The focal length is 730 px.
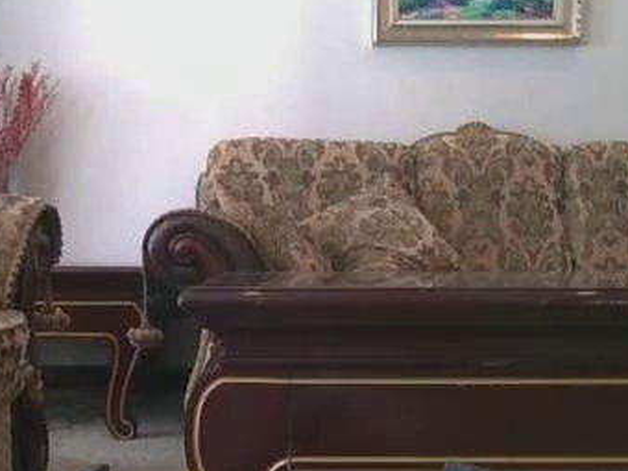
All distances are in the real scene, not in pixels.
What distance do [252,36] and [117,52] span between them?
534 millimetres

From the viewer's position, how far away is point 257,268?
6.342 ft

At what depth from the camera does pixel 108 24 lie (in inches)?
113.68

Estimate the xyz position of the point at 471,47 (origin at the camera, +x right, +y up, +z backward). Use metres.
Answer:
(0.606, 0.726, -2.994)

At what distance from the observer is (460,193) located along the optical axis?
2655 mm

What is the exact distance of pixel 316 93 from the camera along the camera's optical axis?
2945 millimetres

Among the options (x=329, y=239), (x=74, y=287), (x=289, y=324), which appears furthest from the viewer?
(x=329, y=239)

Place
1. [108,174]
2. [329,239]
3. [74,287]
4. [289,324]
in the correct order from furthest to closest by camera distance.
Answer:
[108,174]
[329,239]
[74,287]
[289,324]

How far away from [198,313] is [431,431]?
299 millimetres

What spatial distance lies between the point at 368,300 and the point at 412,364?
0.324 feet

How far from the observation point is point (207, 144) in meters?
2.905

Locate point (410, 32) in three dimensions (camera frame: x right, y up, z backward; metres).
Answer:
(0.368, 0.782, -2.970)

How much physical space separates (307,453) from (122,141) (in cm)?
228.0

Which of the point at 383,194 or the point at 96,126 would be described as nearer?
the point at 383,194

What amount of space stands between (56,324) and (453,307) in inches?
45.15

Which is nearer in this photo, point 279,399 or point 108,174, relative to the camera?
point 279,399

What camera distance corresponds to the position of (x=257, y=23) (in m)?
2.933

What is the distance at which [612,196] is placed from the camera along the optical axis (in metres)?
2.671

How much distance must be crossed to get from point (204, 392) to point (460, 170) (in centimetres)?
201.2

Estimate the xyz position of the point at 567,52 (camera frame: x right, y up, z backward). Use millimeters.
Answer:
(978, 702, -3019)

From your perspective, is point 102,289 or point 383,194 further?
point 383,194

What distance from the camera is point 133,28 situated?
289.5cm

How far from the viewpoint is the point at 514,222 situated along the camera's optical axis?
8.668 feet
